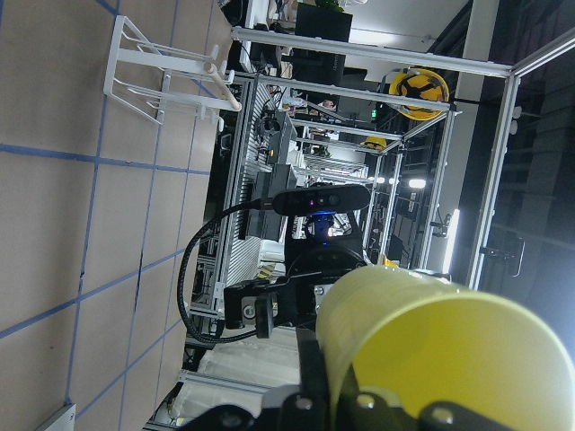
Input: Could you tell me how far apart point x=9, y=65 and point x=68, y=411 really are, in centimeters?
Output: 56.9
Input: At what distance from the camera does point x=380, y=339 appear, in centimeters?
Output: 19.0
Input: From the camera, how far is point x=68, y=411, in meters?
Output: 0.717
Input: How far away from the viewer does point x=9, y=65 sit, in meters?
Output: 0.474
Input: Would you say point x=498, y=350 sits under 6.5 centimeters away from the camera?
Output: no
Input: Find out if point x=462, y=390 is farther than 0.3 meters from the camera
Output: no
